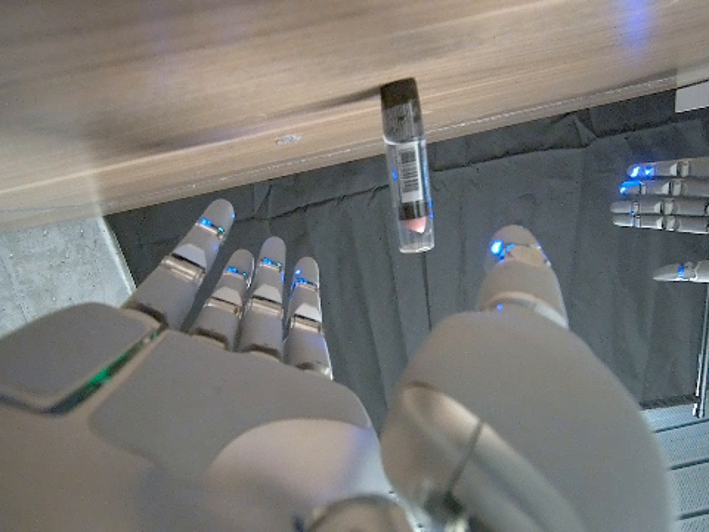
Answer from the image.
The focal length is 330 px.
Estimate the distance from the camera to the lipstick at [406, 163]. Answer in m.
0.16

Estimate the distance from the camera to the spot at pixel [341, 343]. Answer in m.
0.96

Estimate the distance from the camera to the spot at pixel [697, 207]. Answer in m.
0.41

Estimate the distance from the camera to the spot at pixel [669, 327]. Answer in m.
1.02

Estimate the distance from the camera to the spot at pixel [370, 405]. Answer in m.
1.05

